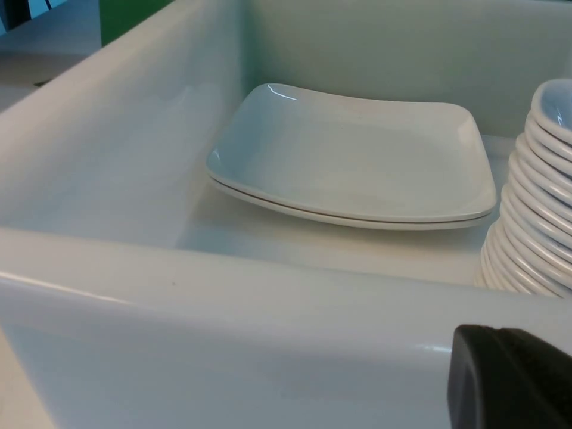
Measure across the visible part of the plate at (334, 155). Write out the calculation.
Physical size ≈ 24.6 cm
Edge pixels: (219, 140), (490, 171)
Apparent size = √((490 − 219)² + (171 − 140)²) = 273 px
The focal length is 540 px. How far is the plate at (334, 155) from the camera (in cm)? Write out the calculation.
Distance = focal length × physical size / apparent size = 540 × 24.6 / 273 = 48.7 cm
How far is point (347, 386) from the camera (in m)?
0.144
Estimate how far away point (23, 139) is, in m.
0.233
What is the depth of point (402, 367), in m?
0.138
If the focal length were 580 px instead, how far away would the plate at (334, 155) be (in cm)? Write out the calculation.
Distance = focal length × physical size / apparent size = 580 × 24.6 / 273 = 52.3 cm
